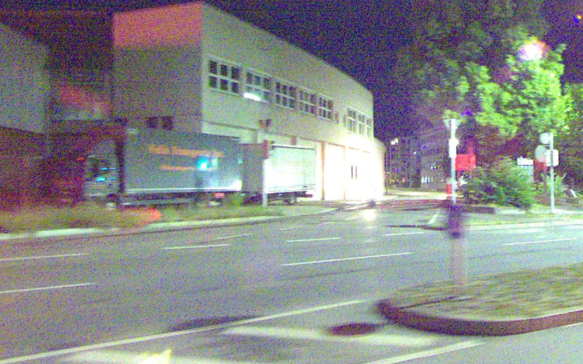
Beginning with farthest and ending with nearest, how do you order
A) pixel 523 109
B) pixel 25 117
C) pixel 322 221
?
pixel 25 117 > pixel 523 109 > pixel 322 221

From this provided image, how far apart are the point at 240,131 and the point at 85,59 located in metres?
12.0

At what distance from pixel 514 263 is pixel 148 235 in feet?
29.9

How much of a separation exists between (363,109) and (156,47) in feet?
98.8

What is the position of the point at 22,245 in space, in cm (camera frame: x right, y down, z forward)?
(-558, 128, 1255)

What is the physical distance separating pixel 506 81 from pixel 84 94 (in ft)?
84.3

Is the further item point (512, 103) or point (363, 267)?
point (512, 103)

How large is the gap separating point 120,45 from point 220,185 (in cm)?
1214

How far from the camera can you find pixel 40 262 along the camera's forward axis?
10.1 meters

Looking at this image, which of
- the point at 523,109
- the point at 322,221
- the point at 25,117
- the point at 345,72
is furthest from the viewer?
the point at 345,72

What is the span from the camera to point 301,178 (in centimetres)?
3660

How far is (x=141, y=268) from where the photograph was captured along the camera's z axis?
9.21m

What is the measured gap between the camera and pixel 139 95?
3502cm

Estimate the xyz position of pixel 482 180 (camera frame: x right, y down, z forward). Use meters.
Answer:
(9.88, -0.09, 27.12)

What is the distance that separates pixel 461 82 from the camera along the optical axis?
25.3m

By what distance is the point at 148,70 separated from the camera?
34735mm

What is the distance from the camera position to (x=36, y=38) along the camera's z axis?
36.1 metres

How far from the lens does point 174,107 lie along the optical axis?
33.8 metres

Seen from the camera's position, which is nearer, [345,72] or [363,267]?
[363,267]

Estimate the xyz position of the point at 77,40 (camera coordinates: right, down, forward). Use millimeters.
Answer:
(-13363, -8675, 37251)

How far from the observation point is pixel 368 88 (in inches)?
2449

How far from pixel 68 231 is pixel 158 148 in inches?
435

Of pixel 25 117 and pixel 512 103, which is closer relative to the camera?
pixel 512 103
